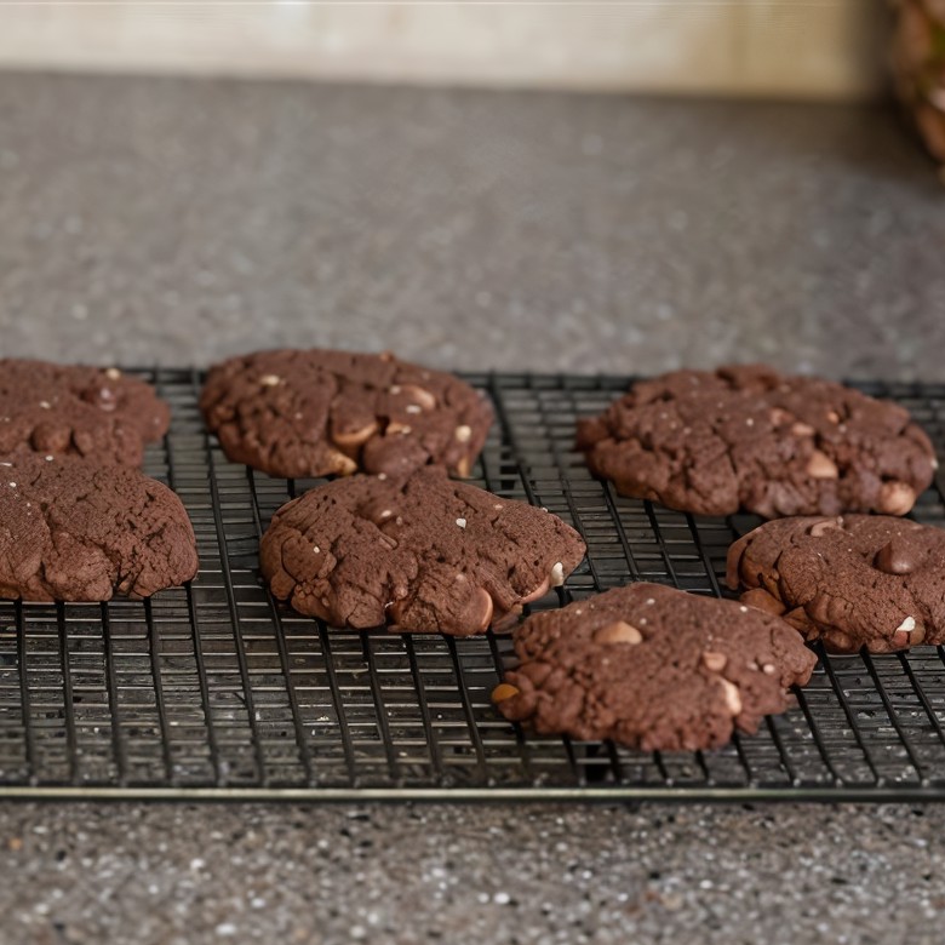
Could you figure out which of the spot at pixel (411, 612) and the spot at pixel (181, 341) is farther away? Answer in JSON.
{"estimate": "spot at pixel (181, 341)"}
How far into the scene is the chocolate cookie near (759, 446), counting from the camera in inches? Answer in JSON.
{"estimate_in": 28}
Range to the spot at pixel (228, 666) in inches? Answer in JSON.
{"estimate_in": 25}
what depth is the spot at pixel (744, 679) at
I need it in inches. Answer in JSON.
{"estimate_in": 25}
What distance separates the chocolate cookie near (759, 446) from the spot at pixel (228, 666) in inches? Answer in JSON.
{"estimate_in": 6}
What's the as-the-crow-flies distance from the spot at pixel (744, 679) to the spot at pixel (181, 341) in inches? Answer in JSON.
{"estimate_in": 11}
